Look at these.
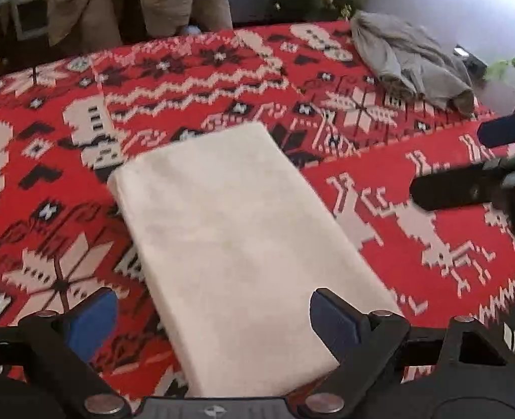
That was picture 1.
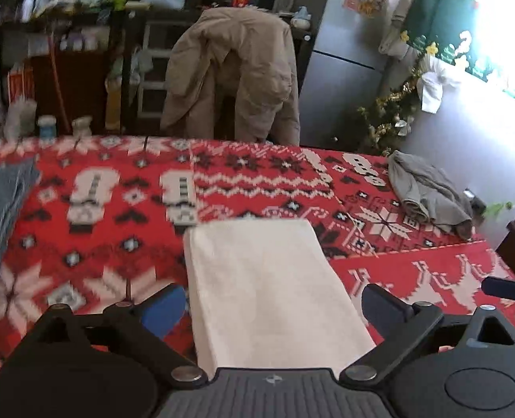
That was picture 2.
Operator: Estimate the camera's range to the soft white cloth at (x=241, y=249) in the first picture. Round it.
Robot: The depth of the soft white cloth at (x=241, y=249) in the first picture is 24 cm.
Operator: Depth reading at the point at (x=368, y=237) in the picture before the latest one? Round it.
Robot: In camera coordinates, the point at (x=368, y=237) in the picture before the latest one has a depth of 32 cm.
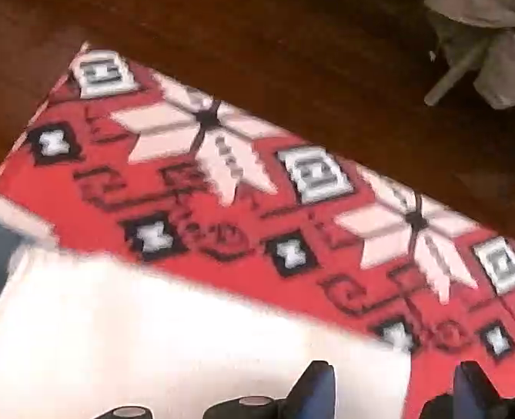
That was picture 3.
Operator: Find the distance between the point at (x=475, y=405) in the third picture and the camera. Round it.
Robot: From the lens, the point at (x=475, y=405) in the third picture is about 10 cm away.
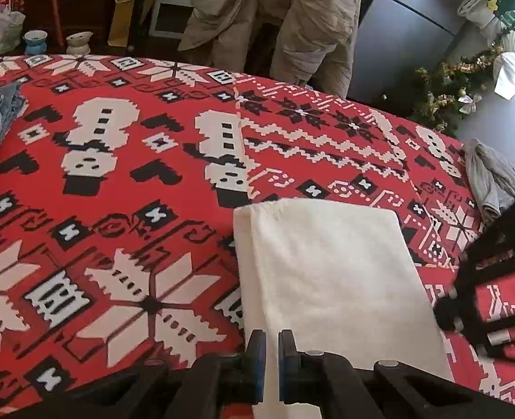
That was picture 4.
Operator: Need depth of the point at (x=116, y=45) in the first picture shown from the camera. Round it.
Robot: The camera sees the point at (x=116, y=45) in the first picture shown at a depth of 109 cm.
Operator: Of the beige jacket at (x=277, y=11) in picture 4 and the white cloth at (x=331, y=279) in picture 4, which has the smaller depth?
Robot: Of the beige jacket at (x=277, y=11) in picture 4 and the white cloth at (x=331, y=279) in picture 4, the shallower in depth is the white cloth.
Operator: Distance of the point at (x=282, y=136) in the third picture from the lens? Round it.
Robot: The distance from the camera to the point at (x=282, y=136) in the third picture is 32 cm.
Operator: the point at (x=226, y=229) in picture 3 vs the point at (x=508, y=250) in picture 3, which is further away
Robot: Of the pair the point at (x=226, y=229) in picture 3 and the point at (x=508, y=250) in picture 3, the one farther out is the point at (x=508, y=250) in picture 3.
